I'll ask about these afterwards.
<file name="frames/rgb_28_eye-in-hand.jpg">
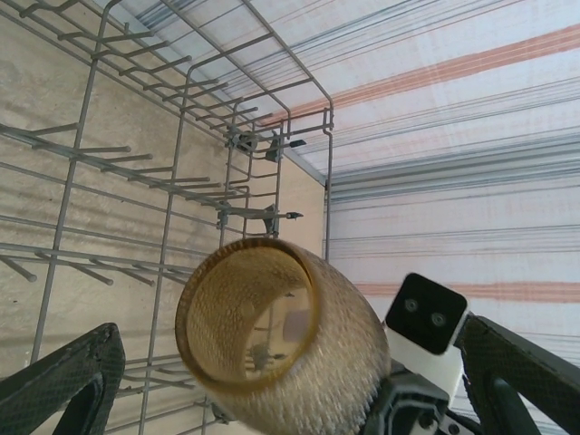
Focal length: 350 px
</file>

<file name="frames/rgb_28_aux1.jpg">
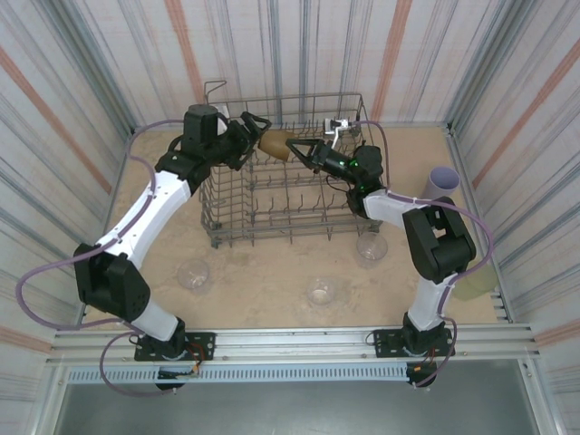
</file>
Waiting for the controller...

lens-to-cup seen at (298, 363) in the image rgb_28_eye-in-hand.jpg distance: 0.099m.
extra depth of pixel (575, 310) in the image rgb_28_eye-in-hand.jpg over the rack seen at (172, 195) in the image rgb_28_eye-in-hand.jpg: 0.169m.
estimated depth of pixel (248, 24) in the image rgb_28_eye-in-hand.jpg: 0.449m.
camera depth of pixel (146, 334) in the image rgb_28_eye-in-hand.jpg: 0.396m.
